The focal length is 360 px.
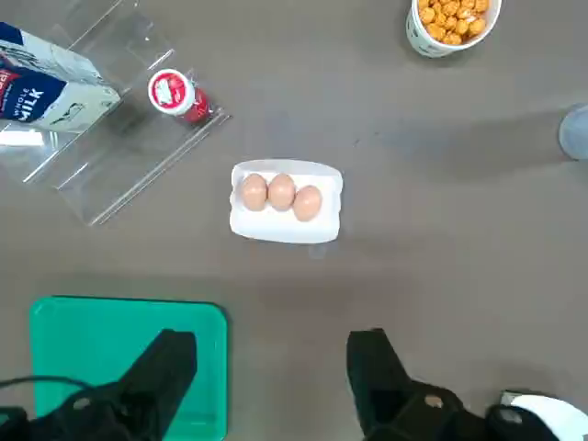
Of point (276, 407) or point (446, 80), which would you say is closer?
point (446, 80)

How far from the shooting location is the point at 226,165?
22.50 inches

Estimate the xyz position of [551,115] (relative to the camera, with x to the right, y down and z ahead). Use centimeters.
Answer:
(39.8, -17.1, 55.0)

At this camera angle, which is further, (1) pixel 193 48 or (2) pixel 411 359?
(2) pixel 411 359

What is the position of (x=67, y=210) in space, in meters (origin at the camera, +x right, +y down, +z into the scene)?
(-0.382, -0.022, 0.587)

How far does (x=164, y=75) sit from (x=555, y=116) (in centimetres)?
58.1

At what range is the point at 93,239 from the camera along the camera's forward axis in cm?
59.3

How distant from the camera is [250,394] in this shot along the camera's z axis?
631 millimetres

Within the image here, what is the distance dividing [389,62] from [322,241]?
29.3 centimetres

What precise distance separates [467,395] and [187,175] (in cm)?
61.5

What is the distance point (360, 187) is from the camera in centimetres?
57.3

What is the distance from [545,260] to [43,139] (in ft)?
2.771

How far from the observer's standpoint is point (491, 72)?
543 millimetres

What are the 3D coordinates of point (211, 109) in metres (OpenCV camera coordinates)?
(-0.134, -0.181, 0.558)

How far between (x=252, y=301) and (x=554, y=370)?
540mm

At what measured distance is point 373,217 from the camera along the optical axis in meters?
0.579

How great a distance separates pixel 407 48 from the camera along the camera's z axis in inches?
21.22

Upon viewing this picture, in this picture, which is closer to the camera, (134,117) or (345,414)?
(134,117)

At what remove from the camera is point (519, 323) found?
0.603 m

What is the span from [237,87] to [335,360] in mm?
483

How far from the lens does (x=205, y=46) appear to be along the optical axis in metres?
0.543
